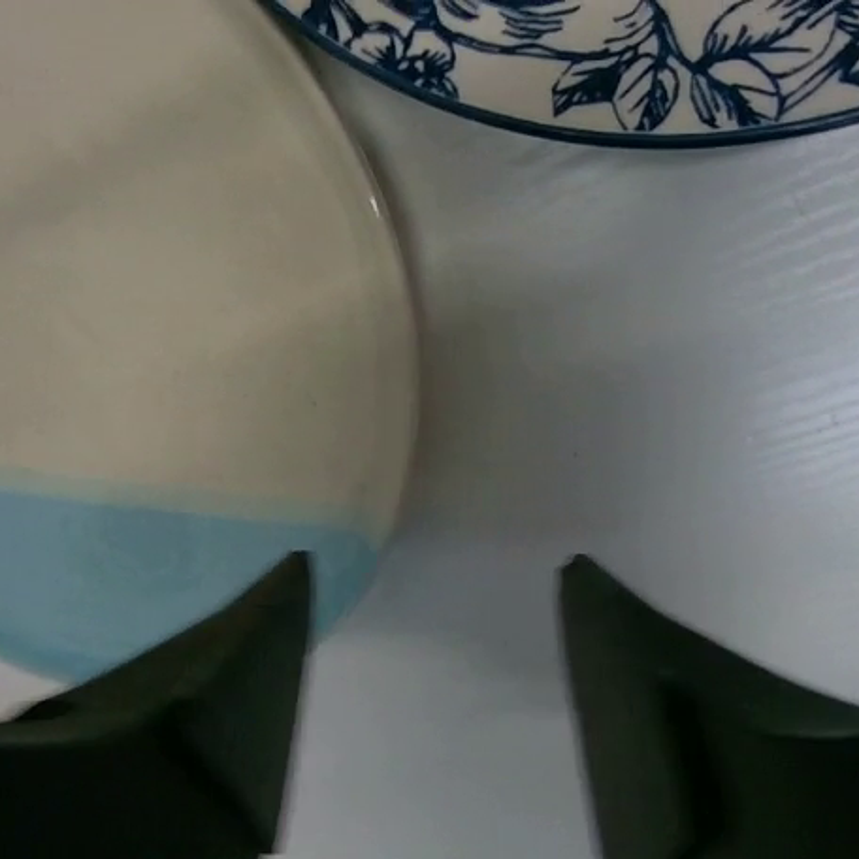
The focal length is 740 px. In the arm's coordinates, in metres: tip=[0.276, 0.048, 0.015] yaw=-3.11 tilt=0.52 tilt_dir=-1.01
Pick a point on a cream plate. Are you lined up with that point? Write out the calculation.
Cream plate: pixel (125, 356)
Going straight down, the gripper lands at: (472, 505)
Gap right in the image ~ -0.084 m
Gap up in the image ~ 0.032 m
Image right, in the arm's axes = (cos(yaw), sin(yaw)) = (cos(-3.11), sin(-3.11)) = (-1.000, -0.032)
Image up, in the arm's axes = (-sin(yaw), cos(yaw)) = (0.032, -1.000)
Move = gap right * image right + gap up * image up = -0.084 * (-1.000, -0.032) + 0.032 * (0.032, -1.000) = (0.085, -0.029) m
Target = tip + move = (0.276, 0.048) + (0.085, -0.029) = (0.361, 0.019) m
Distance to move = sqrt(0.085**2 + (-0.029)**2) = 0.090 m
Lined up (within 0.02 m)? 0.090 >= 0.02, so no
